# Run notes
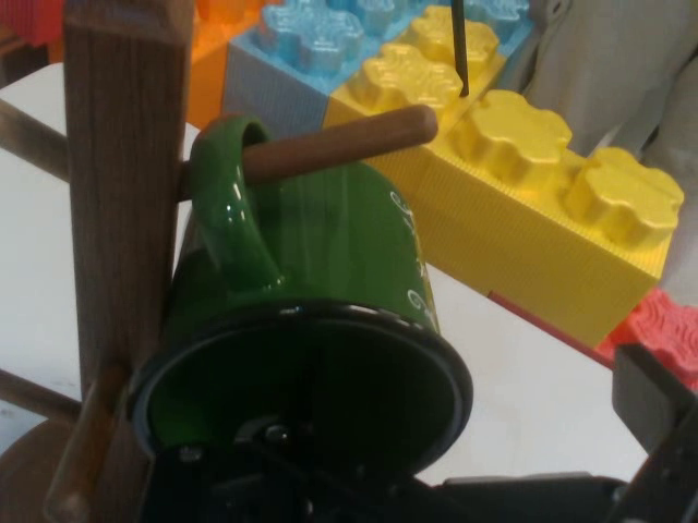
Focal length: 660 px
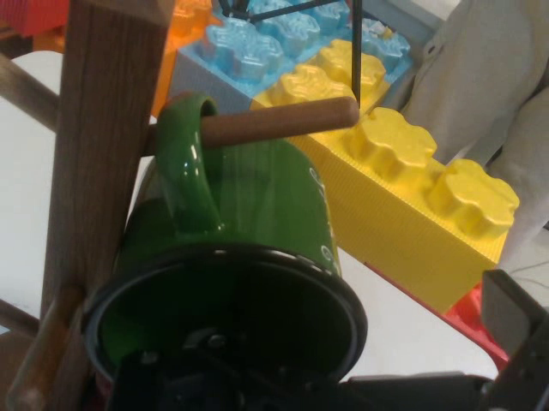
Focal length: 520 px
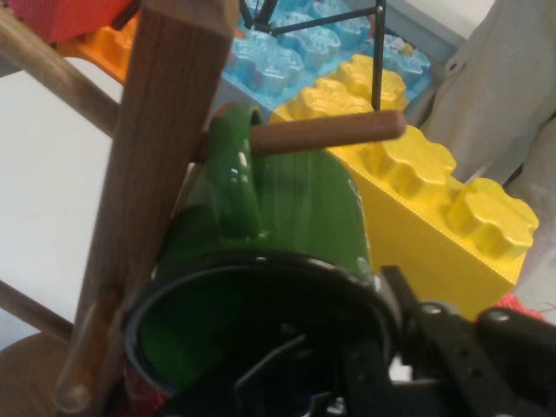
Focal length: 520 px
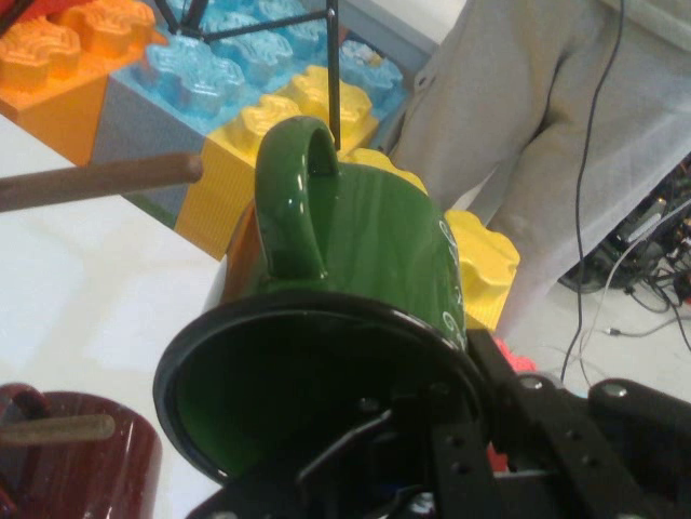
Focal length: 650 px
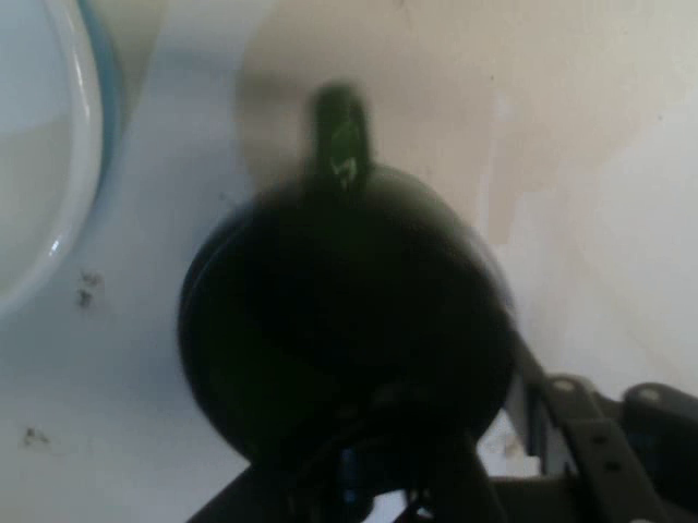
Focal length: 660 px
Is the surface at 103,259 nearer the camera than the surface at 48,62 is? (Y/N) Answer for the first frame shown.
Y

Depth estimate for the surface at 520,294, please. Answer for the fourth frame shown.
40.5 inches

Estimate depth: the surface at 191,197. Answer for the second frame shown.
6.0 inches

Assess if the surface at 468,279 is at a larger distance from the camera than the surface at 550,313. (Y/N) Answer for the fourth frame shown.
N

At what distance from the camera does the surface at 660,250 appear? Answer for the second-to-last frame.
78.6 inches

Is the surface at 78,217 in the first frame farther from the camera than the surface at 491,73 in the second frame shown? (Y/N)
N

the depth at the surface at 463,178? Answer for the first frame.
31.9 inches

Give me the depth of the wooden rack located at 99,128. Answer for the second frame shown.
5.7 inches

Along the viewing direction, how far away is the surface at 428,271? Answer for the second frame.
32.9 inches

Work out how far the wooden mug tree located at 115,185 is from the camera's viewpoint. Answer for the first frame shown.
6.0 inches

